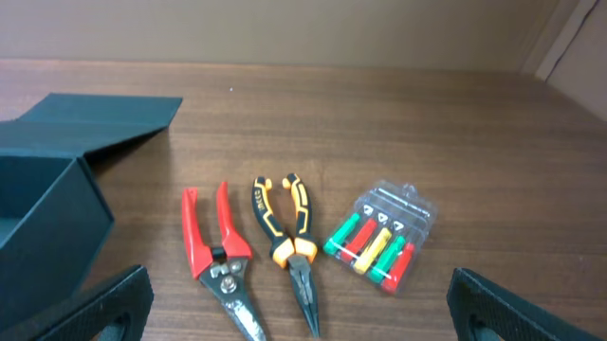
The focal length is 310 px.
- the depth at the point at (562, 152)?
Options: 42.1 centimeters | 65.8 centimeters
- 42.1 centimeters
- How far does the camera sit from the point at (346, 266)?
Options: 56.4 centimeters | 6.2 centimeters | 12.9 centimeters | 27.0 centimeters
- 27.0 centimeters
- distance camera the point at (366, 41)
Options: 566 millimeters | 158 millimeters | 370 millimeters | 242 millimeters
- 566 millimeters
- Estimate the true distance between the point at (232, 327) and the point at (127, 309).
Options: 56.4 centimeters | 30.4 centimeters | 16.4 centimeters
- 16.4 centimeters
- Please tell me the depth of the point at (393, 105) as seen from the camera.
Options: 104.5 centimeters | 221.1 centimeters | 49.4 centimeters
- 49.4 centimeters
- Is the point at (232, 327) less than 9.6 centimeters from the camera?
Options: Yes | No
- No
